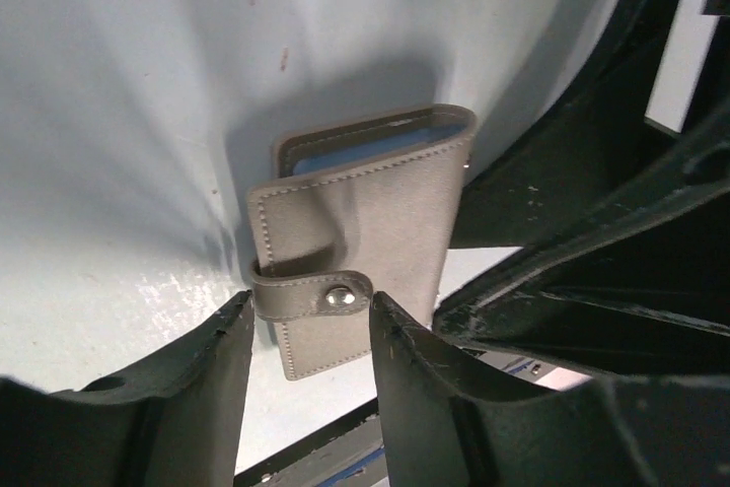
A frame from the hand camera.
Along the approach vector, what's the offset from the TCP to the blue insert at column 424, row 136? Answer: Still 1.7 in.
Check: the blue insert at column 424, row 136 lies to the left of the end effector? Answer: No.
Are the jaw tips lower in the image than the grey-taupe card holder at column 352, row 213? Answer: Yes.
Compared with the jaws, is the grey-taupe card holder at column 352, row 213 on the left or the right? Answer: Right, judging by the image.
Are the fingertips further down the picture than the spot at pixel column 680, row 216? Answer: Yes.
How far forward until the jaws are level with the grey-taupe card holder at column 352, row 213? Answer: Estimated 0.7 in.
